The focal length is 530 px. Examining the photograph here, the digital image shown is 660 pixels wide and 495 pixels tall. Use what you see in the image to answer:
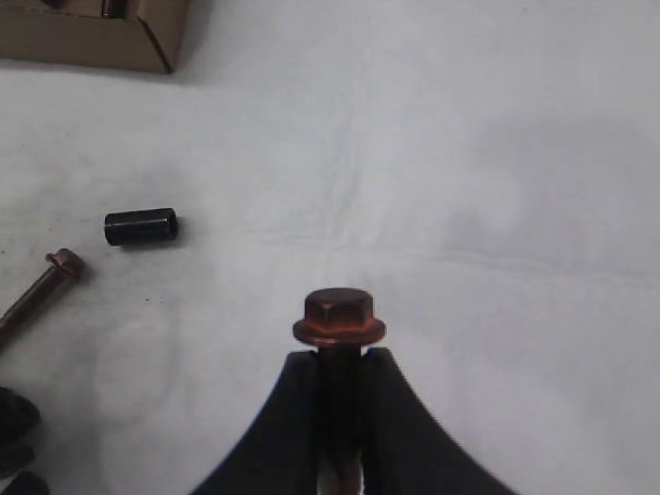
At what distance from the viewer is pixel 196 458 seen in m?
0.266

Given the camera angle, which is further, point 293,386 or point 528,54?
point 528,54

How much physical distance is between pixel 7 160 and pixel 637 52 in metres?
0.362

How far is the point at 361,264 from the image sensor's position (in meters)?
0.284

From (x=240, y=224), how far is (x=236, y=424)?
101 mm

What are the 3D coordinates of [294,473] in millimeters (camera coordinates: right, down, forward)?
(-5, 31, 75)

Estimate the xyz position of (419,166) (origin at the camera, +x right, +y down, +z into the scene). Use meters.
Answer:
(0.050, -0.045, 0.295)

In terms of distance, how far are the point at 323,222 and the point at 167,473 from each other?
0.146 m

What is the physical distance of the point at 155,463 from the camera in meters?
0.266

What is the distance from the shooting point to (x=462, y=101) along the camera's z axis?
30.3 cm

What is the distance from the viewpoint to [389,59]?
1.008 ft

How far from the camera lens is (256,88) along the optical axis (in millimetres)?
303

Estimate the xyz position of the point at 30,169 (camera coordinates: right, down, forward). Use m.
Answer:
(-0.162, -0.042, 0.292)

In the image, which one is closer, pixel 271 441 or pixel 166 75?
pixel 271 441

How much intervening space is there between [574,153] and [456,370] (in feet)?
0.454

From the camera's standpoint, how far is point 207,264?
0.930 ft

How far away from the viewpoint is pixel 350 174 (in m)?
0.294

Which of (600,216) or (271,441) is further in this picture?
(600,216)

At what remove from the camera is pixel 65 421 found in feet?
0.882

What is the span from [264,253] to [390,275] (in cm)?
6.8

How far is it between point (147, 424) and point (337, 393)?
199mm
